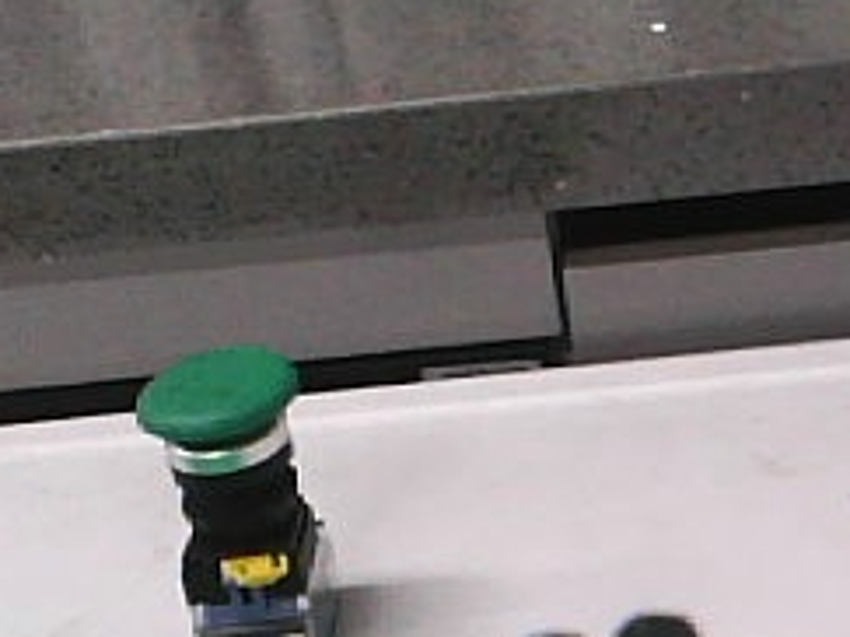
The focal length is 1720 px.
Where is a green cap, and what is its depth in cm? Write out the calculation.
Location: (218, 397)
Edge pixels: (141, 399), (292, 399)
Apparent size = 292 - 141 = 151 px
True size ~ 3.5 cm
Depth = focal length * true size / apparent size = 1720 * 3.5 / 151 = 39.9 cm
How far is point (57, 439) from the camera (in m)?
0.555
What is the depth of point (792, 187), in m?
0.560
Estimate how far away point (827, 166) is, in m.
0.523
